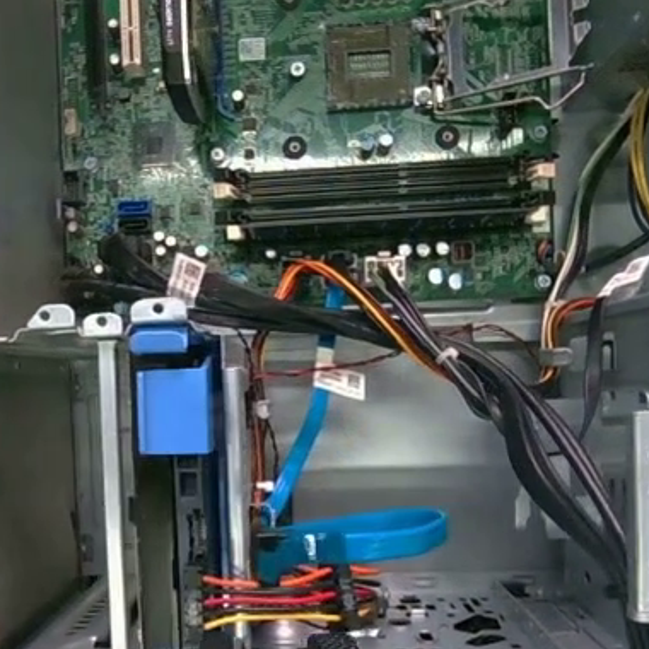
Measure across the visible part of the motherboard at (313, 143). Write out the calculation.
Actual size ~ 24.6 cm
Edge pixels: (64, 143), (554, 143)
Size in pixels = 554 - 64 = 490 px
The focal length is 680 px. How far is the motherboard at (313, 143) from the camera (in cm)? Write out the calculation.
Depth = focal length * actual size / size in pixels = 680 * 24.6 / 490 = 34.1 cm
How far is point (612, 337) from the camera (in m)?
0.273
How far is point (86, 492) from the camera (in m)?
0.370
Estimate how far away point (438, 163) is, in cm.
32.7
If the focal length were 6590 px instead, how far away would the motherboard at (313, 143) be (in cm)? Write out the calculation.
Depth = focal length * actual size / size in pixels = 6590 * 24.6 / 490 = 330.8 cm
